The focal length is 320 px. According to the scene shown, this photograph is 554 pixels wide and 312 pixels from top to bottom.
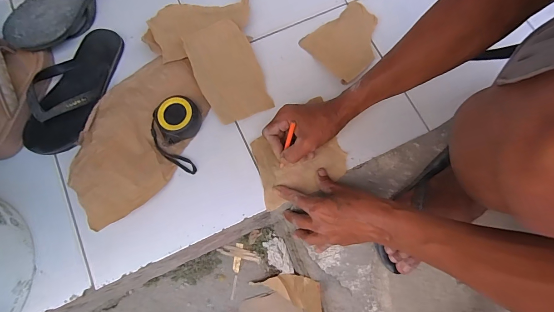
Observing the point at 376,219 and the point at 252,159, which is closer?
the point at 376,219

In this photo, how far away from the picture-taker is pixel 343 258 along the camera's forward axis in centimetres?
55.0

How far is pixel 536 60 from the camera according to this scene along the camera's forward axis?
0.538ft

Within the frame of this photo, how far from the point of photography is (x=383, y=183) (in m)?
0.543

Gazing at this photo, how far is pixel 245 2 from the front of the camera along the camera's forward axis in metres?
0.614

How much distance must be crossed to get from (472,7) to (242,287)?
61.4cm

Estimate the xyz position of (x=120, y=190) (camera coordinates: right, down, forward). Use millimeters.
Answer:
(-241, 53, 486)

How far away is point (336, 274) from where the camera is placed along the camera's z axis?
55.3cm

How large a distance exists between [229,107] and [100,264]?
12.55 inches

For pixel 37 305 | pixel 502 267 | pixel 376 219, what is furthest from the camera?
pixel 37 305

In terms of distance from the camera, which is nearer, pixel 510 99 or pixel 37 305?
pixel 510 99

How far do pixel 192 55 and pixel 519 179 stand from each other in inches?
19.74

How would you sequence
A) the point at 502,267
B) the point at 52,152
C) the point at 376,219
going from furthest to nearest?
the point at 52,152, the point at 376,219, the point at 502,267

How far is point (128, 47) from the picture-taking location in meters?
0.588

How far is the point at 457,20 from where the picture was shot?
38.5cm

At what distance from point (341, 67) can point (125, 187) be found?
16.80 inches

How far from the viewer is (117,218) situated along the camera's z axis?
468 mm

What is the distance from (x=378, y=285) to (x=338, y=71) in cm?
38.8

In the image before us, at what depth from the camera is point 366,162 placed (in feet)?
1.785

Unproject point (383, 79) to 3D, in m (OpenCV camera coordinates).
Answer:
(0.150, -0.107, 0.446)

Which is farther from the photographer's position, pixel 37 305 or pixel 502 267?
pixel 37 305

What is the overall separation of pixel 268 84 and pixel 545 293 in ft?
1.508

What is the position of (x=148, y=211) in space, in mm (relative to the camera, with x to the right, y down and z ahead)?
(-209, 90, 515)
